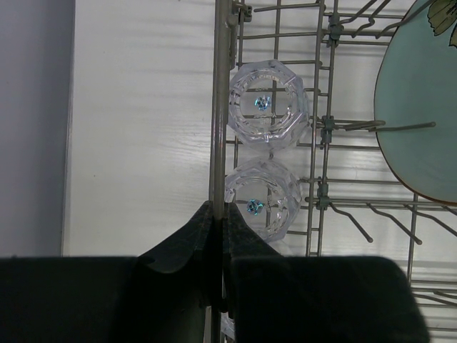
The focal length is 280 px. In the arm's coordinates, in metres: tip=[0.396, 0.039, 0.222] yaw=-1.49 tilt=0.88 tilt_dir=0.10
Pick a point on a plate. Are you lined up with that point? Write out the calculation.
Plate: pixel (416, 83)
Where the gripper would land if it went straight down: (226, 194)
Offset right in the picture ≈ 0.181 m
Offset up in the picture ≈ 0.102 m
Picture right, in the arm's axes = (cos(yaw), sin(yaw)) = (cos(-1.49), sin(-1.49)) = (0.081, -0.997)
Picture up, in the arm's axes = (-sin(yaw), cos(yaw)) = (0.997, 0.081)
Move = offset right × picture right + offset up × picture up = 0.181 × (0.081, -0.997) + 0.102 × (0.997, 0.081) = (0.116, -0.172) m
Target = tip + move = (0.396, 0.039) + (0.116, -0.172) = (0.512, -0.133) m
Distance to move = √(0.116² + (-0.172)²) = 0.207 m
Lined up (within 0.02 m)? 0.207 ≥ 0.02, so no
